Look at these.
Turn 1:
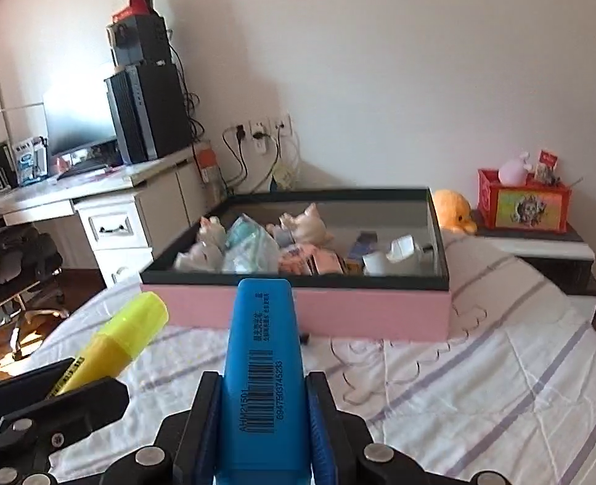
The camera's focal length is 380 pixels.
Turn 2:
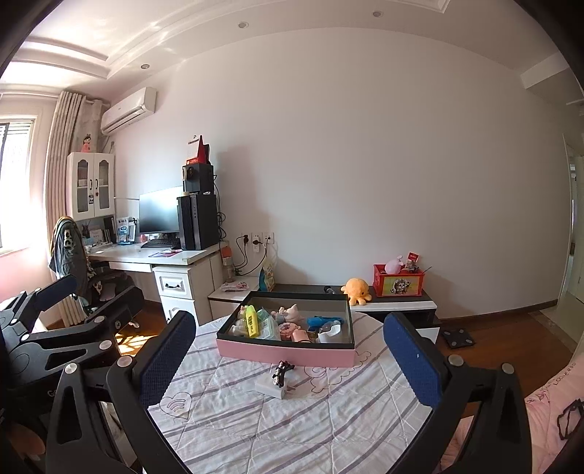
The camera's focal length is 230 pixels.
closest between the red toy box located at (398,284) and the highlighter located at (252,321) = the highlighter
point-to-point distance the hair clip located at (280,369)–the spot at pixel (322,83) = 70 in
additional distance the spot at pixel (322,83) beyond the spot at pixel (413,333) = 49 in
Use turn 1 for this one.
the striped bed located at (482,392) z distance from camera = 9 in
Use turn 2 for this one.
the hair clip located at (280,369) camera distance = 14 in
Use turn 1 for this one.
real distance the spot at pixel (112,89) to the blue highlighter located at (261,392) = 55 in
